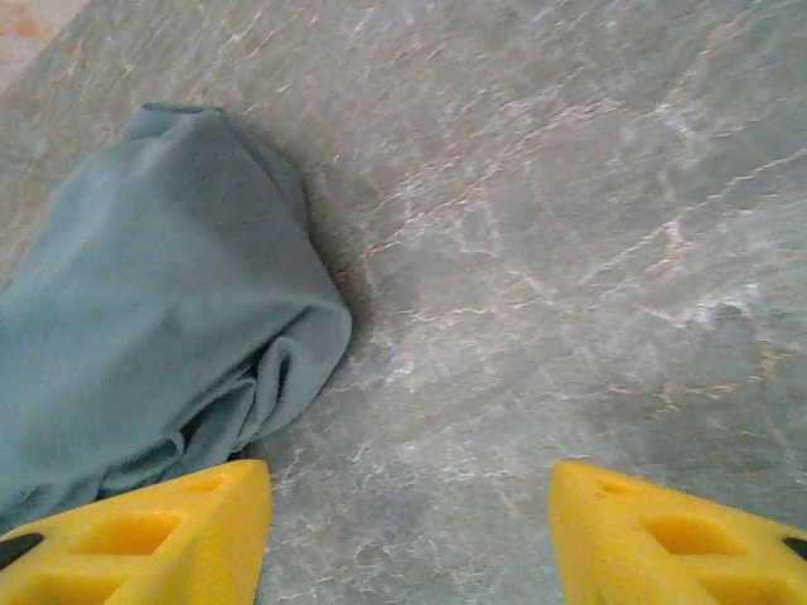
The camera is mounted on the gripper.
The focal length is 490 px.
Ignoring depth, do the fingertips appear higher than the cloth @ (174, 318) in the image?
no

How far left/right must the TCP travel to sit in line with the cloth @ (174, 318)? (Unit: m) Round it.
0.10 left

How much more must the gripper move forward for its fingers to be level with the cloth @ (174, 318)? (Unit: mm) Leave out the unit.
115

